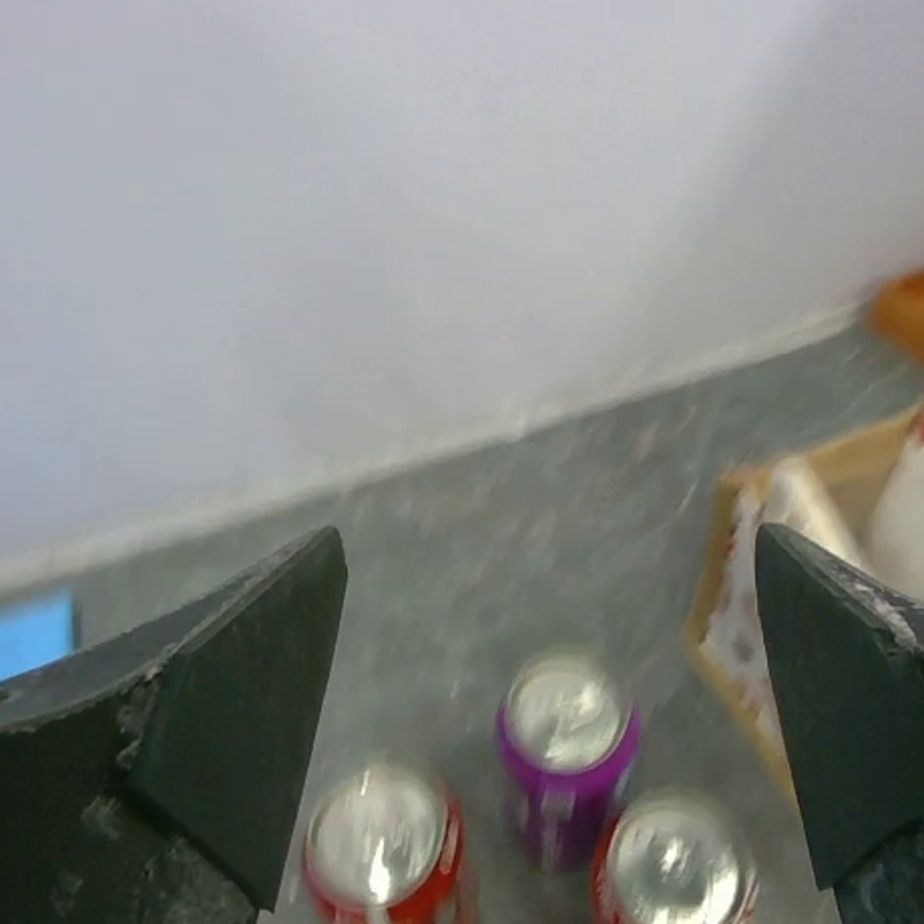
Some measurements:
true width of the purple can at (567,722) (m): 0.06
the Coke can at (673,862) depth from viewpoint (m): 0.30
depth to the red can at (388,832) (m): 0.31
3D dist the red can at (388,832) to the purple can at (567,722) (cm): 9
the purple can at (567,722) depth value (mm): 341
